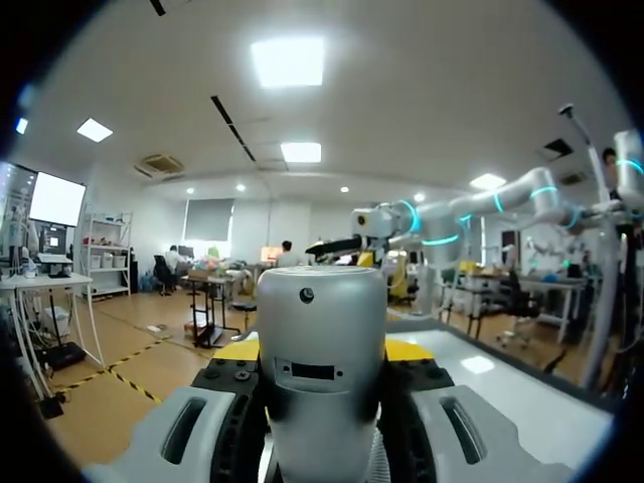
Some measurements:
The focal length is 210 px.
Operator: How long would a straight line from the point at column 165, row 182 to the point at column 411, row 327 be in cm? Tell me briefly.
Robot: About 511 cm, straight-line.
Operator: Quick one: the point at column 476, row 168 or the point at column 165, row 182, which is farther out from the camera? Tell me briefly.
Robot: Looks like the point at column 165, row 182.
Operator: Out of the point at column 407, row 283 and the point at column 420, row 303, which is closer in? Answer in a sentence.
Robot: It looks like the point at column 420, row 303 is nearer.
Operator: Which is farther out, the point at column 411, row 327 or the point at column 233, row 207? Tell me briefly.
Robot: the point at column 233, row 207
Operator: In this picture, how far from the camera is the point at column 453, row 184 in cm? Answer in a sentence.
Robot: I'd estimate 387 cm.
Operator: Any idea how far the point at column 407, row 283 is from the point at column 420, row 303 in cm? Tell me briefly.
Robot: Best guess: 226 cm.
